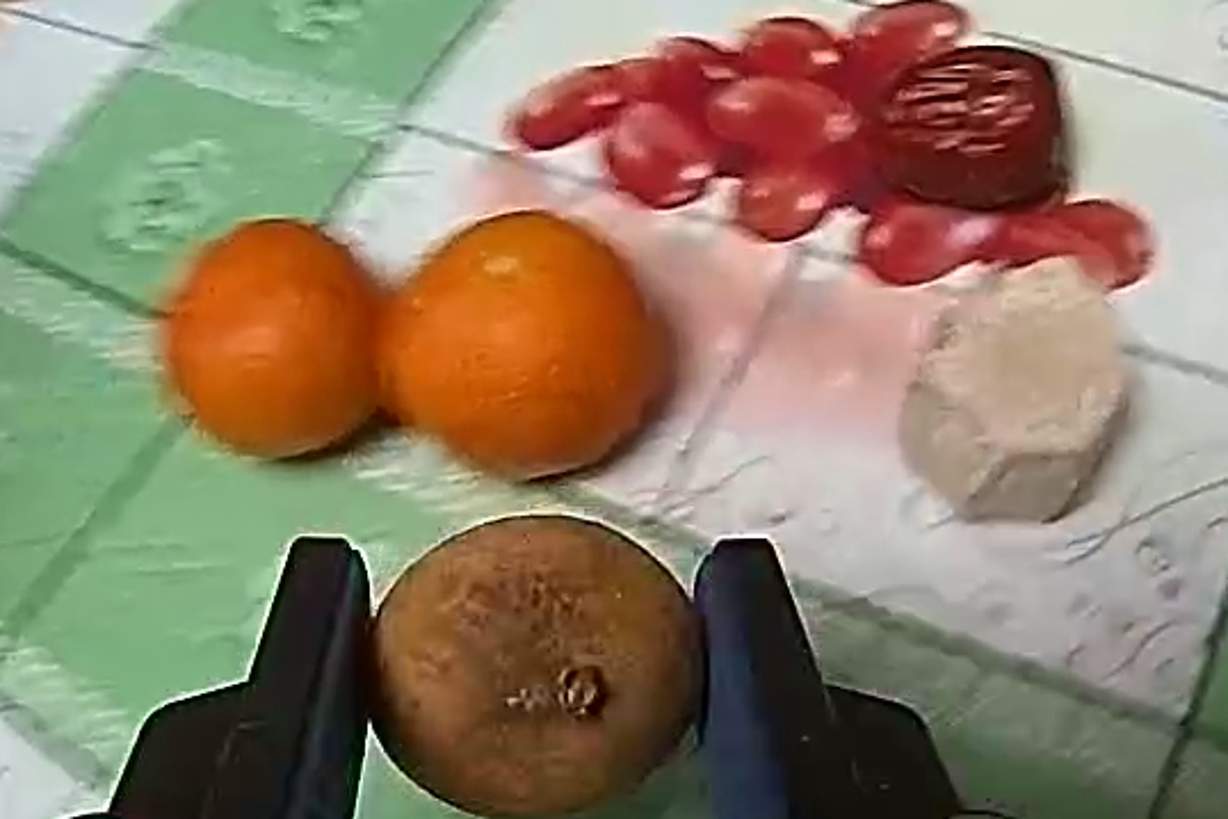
Input: Suppose someone at the camera is told the beige rough chunk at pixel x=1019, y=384 is rightward of the brown round fruit at pixel x=537, y=653. Were they told the truth? Format: JSON
Output: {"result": "yes"}
Input: In a horizontally flipped copy of this photo, is the beige rough chunk to the right or left of the brown round fruit at pixel x=537, y=653? Format: JSON
Output: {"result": "left"}
